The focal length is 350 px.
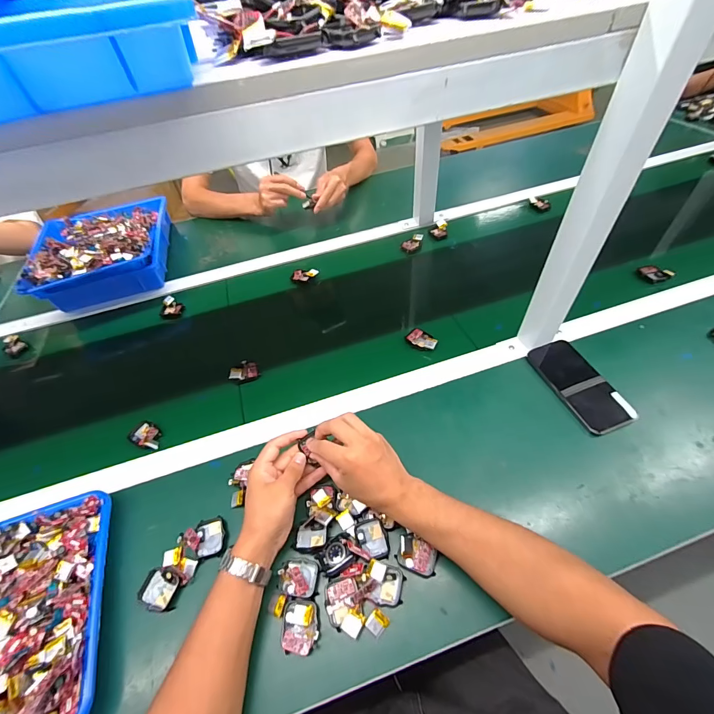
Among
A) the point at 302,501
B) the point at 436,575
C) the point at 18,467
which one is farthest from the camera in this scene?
the point at 18,467

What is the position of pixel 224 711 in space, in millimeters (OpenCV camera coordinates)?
(-120, 321, 316)

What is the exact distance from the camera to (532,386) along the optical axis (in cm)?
53.5

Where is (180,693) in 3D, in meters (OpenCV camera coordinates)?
(-0.155, 0.296, 0.308)

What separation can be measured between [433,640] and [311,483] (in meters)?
0.213

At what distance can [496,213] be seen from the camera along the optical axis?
0.873 metres

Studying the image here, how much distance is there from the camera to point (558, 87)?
0.320m

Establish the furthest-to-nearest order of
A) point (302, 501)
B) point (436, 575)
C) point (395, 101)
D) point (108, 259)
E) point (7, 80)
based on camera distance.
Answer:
point (108, 259) → point (302, 501) → point (436, 575) → point (395, 101) → point (7, 80)

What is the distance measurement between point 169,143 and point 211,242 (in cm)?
66.9

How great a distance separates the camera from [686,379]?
51.9 centimetres

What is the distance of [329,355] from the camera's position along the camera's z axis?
63.9 centimetres

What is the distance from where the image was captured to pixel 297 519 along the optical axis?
1.460 ft

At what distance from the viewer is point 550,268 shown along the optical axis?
478mm

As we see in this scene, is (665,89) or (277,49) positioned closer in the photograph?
(277,49)

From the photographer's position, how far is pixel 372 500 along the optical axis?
1.302ft

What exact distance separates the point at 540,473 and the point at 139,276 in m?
0.808

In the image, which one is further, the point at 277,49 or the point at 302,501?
the point at 302,501

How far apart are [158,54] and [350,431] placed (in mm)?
354

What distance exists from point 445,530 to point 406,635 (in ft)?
0.384

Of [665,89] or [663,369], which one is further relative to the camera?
[663,369]

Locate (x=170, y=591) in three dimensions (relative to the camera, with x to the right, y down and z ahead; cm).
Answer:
(-21.8, 27.6, 41.0)

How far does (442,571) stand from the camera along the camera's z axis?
0.402 metres

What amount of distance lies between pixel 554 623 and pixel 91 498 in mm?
549
